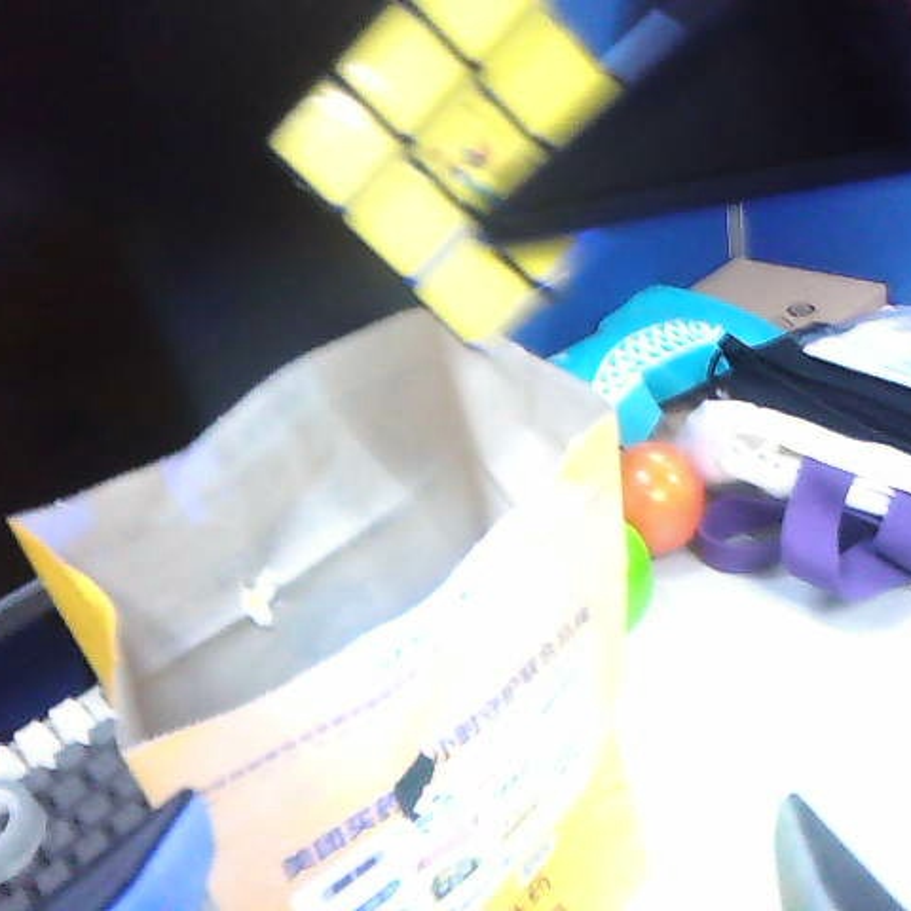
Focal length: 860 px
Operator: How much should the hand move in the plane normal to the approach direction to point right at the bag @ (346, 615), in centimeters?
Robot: 7.2 to the left; 11.8 down
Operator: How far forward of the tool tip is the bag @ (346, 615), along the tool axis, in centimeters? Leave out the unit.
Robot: 17.5
